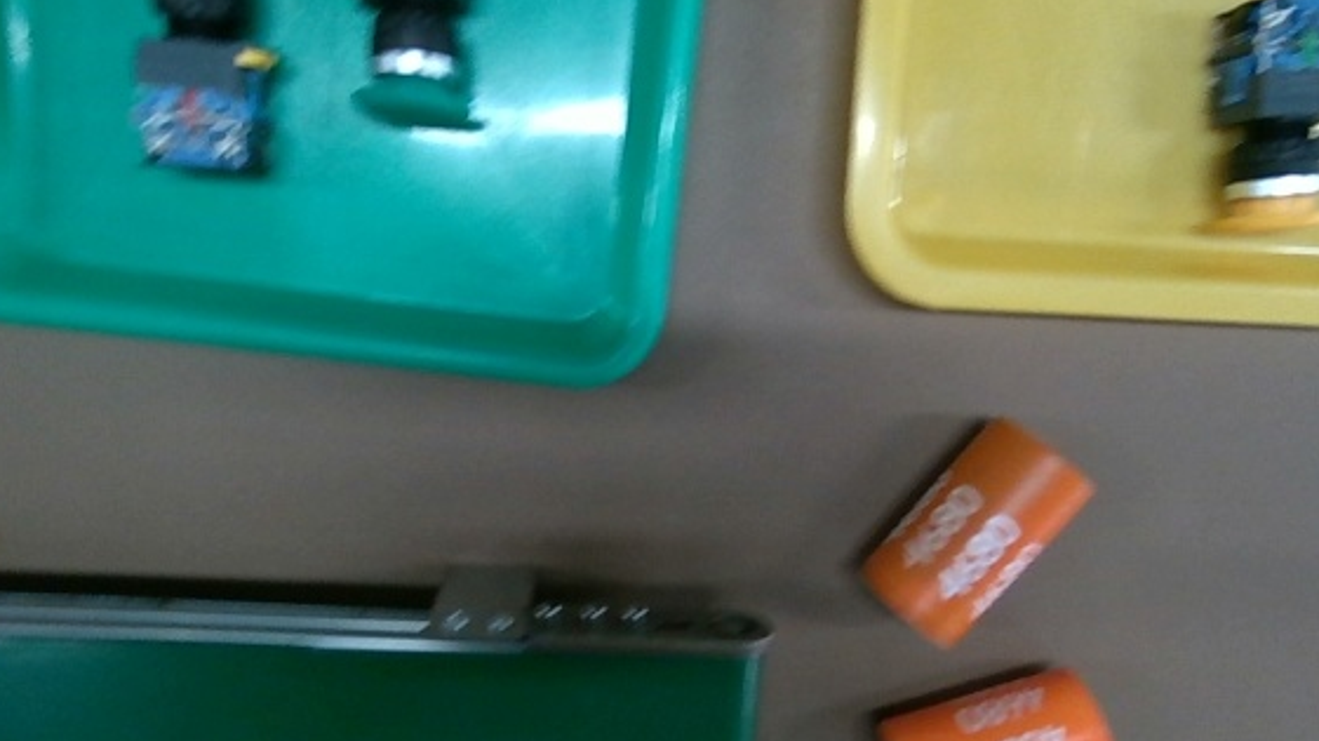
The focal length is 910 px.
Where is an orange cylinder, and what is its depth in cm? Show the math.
Position in the image: (1009, 495)
Opposite edges: (900, 617), (1050, 448)
Size in pixels = √((1050 − 900)² + (617 − 448)²) = 226 px
Physical size ≈ 8.3 cm
Depth = focal length × physical size ÷ size in pixels = 910 × 8.3 ÷ 226 = 33.4 cm
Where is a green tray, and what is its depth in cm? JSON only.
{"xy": [501, 248], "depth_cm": 33.3}
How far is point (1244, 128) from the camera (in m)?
0.327
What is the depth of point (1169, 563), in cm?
37.7
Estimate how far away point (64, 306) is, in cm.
30.9
